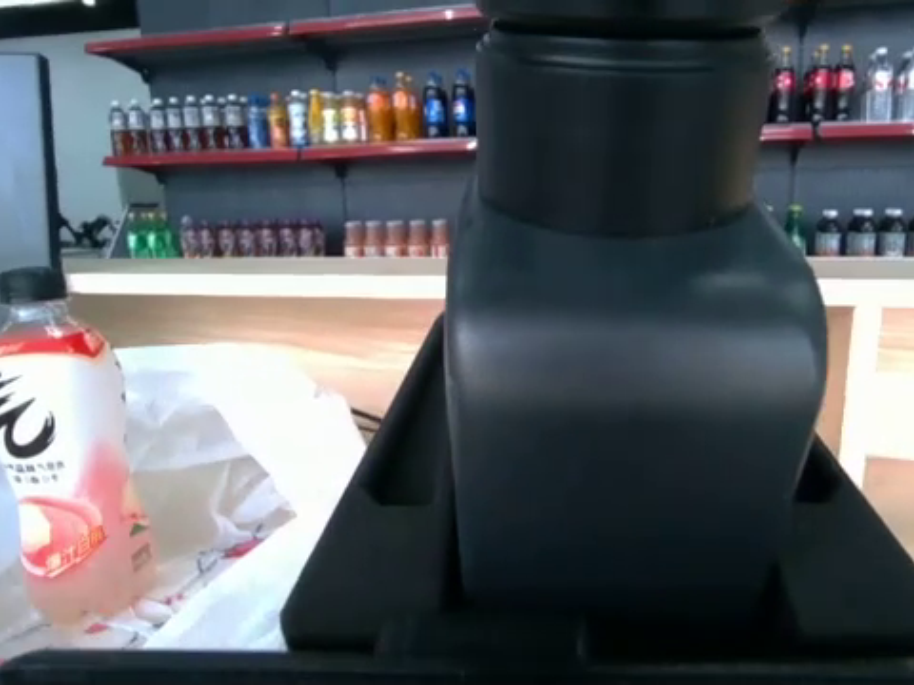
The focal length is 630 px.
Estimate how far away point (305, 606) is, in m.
0.07
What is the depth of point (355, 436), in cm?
41.7
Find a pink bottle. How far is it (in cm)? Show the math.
Location: (59, 474)
Opposite edges: (25, 299), (111, 615)
Apparent size = √((111 − 25)² + (615 − 299)²) = 327 px
Physical size ≈ 19.2 cm
Depth = focal length × physical size ÷ apparent size = 630 × 19.2 ÷ 327 = 37.0 cm
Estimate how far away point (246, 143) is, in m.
1.85
